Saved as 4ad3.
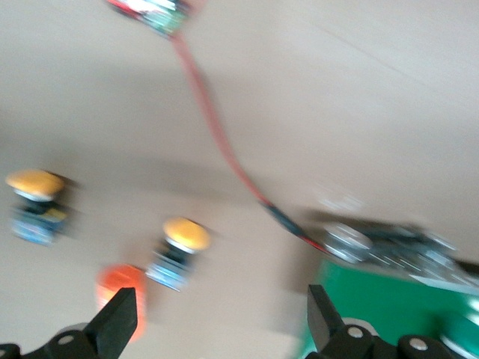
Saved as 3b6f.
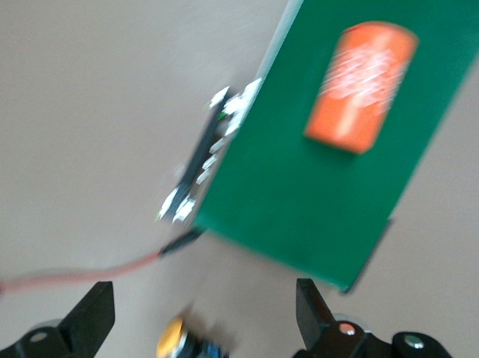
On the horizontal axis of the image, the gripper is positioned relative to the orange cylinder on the left.
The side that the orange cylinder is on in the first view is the left.
